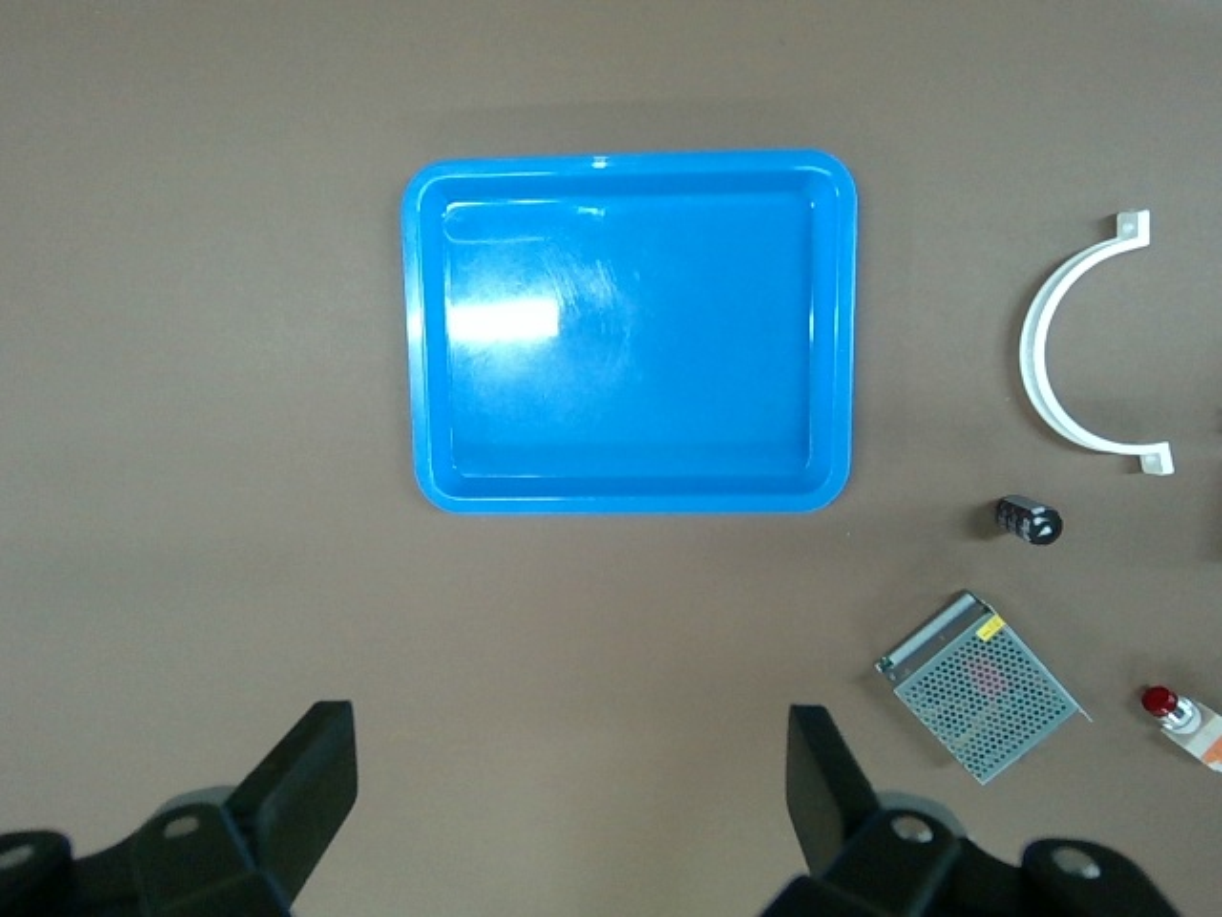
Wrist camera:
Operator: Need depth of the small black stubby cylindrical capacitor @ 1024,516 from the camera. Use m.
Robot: 0.549 meters from the camera.
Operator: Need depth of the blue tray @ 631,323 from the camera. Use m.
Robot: 0.581 meters from the camera.
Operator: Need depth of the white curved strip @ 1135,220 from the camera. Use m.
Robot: 0.537 meters from the camera.
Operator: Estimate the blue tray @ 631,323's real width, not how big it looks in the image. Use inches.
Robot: I'd say 13.2 inches.
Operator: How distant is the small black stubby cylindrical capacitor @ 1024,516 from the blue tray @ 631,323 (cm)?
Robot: My estimate is 33.0 centimeters.
